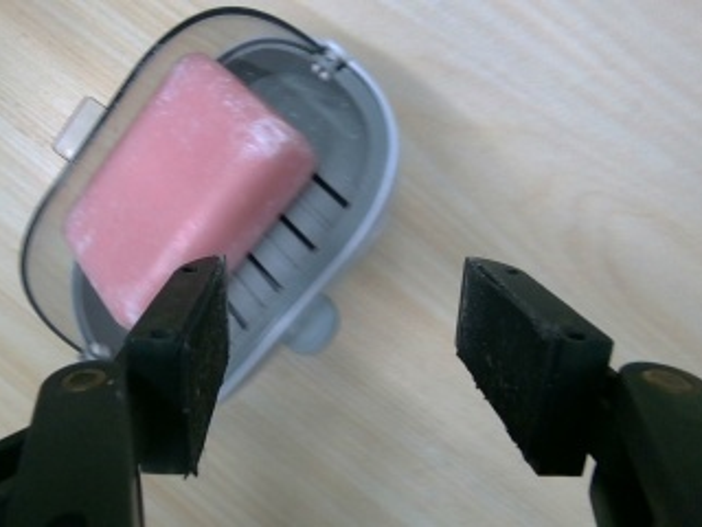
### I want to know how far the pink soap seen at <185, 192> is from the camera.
The pink soap seen at <185, 192> sits about 13 cm away.

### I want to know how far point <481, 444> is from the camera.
Point <481, 444> sits about 20 cm away.

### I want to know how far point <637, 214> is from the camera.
Point <637, 214> sits about 19 cm away.

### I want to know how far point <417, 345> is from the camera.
Point <417, 345> sits about 20 cm away.

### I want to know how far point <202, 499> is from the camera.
Point <202, 499> sits about 21 cm away.

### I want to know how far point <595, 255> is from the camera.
Point <595, 255> sits about 19 cm away.

